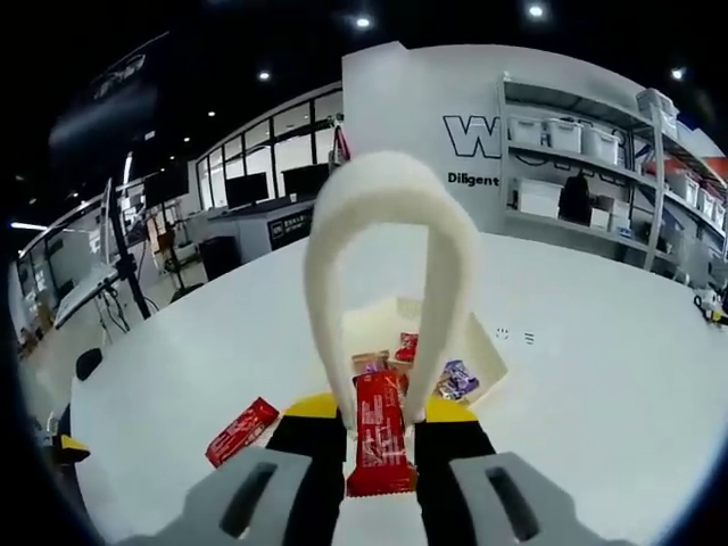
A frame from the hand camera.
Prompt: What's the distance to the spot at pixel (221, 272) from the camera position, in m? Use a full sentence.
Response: The picture puts the spot at pixel (221, 272) at a depth of 2.1 m.

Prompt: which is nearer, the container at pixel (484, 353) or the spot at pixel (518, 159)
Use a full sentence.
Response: Looking at the container at pixel (484, 353) and the spot at pixel (518, 159), what sits nearer the lens is the container at pixel (484, 353).

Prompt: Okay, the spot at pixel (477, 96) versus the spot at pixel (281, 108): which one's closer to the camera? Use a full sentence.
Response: In the depth comparison of the spot at pixel (477, 96) and the spot at pixel (281, 108), the closer one is the spot at pixel (477, 96).

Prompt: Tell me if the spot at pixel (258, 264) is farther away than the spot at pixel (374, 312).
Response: yes

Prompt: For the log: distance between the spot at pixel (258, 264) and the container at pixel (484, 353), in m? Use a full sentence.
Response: Taking depth into account, the spot at pixel (258, 264) and the container at pixel (484, 353) are 0.6 m apart.

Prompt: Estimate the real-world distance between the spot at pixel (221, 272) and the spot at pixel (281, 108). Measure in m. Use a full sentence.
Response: The spot at pixel (281, 108) lies at a distance from the spot at pixel (221, 272) of about 2.9 m.

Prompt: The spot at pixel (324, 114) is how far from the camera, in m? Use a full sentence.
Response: The camera sees the spot at pixel (324, 114) at a depth of 2.8 m.

